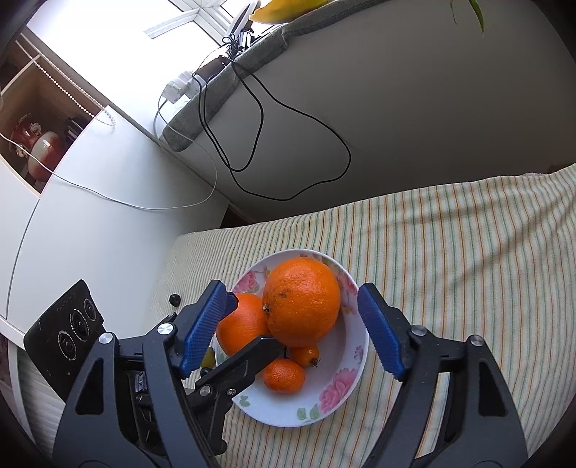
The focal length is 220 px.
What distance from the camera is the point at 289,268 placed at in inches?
6.48

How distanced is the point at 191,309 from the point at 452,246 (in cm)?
19.9

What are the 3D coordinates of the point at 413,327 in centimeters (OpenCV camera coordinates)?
(4.9, 3.9, 7.1)

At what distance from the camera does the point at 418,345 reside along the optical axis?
0.202 ft

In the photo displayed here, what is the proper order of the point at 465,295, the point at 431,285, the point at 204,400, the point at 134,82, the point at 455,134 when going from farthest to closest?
the point at 134,82, the point at 455,134, the point at 431,285, the point at 465,295, the point at 204,400

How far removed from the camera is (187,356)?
63 millimetres

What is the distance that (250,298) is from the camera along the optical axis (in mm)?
200

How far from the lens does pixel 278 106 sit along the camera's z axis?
360 mm

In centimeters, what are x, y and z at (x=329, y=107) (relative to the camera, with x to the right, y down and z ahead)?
(7.0, -21.1, 34.4)

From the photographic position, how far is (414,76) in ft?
0.795

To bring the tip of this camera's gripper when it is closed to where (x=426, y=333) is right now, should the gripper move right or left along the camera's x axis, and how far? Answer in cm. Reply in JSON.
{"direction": "right", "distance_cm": 5.1}

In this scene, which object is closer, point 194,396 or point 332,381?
point 194,396

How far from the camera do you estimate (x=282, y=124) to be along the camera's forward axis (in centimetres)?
39.6

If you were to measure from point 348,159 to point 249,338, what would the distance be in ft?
1.298

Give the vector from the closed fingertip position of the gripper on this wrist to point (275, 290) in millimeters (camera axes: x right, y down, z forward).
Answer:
(-12, 9, 27)

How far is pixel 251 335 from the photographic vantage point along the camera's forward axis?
0.173 meters

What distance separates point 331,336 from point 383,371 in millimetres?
57

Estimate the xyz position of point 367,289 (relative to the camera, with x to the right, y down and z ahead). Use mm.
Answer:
(38, 30, 102)

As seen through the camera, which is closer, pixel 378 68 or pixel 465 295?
pixel 465 295

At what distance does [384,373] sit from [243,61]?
45.0 cm

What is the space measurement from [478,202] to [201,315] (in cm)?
23.0

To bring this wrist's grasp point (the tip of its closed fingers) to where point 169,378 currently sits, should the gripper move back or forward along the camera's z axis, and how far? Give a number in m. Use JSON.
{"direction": "back", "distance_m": 0.082}

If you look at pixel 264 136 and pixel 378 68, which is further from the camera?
pixel 264 136

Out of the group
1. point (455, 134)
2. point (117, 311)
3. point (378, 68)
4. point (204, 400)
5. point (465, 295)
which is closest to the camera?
point (204, 400)

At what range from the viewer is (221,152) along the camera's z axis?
49.0cm

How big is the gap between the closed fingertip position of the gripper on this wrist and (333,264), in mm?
70

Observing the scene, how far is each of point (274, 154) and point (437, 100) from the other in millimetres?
352
